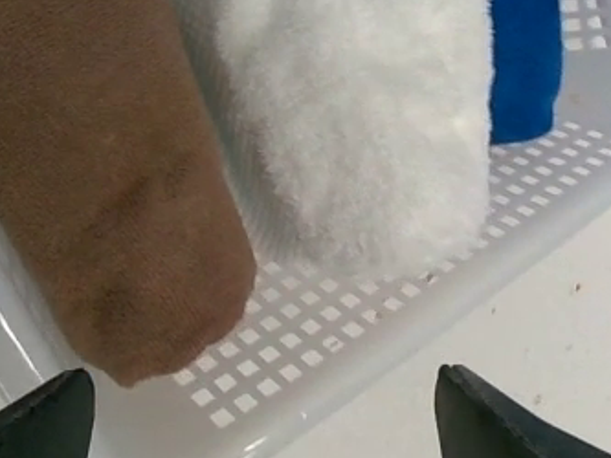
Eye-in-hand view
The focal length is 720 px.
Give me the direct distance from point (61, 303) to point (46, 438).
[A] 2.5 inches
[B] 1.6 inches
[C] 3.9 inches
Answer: [C] 3.9 inches
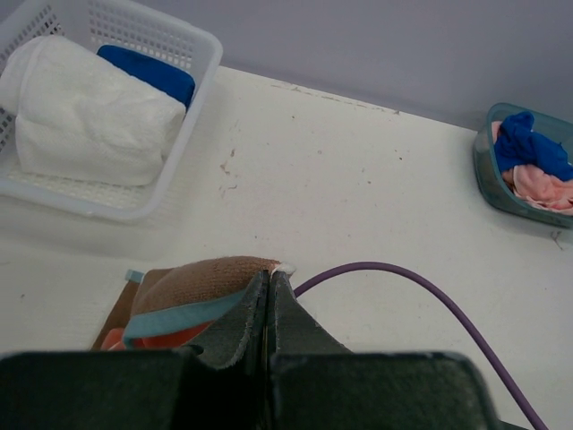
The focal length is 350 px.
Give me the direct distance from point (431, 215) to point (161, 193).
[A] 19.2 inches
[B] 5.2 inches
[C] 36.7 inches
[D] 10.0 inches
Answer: [A] 19.2 inches
